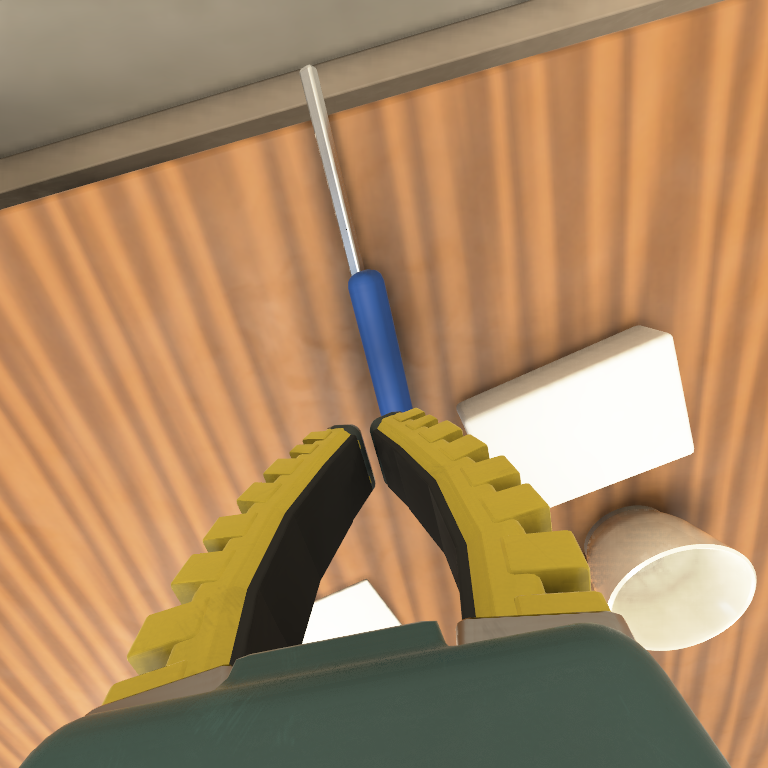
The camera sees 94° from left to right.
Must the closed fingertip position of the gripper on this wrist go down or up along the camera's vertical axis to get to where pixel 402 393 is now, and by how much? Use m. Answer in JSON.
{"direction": "up", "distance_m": 0.021}

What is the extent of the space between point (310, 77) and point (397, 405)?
0.178 m

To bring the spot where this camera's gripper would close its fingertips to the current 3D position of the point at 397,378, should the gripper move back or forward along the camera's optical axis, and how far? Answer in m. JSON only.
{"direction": "forward", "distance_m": 0.083}

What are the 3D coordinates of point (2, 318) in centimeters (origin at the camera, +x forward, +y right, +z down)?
(22.0, -23.8, -4.1)

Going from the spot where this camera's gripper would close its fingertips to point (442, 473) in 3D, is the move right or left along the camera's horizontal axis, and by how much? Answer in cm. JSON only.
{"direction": "right", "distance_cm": 2.0}

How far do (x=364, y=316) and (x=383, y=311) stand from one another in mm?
12

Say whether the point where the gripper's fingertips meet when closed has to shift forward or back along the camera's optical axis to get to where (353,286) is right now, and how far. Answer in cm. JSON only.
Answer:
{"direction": "forward", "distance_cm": 6.3}

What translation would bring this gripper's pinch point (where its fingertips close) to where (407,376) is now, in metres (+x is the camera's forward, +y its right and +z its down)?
(0.102, 0.020, -0.032)

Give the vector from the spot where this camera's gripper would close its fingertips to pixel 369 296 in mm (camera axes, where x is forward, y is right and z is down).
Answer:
(63, -4, -77)

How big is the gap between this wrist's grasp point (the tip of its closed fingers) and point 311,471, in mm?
33

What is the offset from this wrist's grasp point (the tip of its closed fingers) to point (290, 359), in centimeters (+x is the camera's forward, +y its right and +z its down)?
(9.6, -5.7, -4.4)

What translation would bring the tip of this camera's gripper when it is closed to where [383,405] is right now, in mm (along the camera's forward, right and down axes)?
(87, 4, -14)

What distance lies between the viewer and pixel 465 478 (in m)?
0.087

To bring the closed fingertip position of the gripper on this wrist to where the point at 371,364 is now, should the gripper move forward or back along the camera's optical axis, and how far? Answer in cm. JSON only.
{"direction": "forward", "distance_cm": 7.9}

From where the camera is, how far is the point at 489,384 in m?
0.243

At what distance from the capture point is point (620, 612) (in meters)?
0.273

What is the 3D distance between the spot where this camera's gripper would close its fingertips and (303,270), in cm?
13.1

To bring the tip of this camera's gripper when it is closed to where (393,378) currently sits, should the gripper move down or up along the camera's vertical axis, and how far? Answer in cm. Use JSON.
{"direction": "up", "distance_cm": 3.1}

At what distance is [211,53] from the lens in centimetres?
59.8
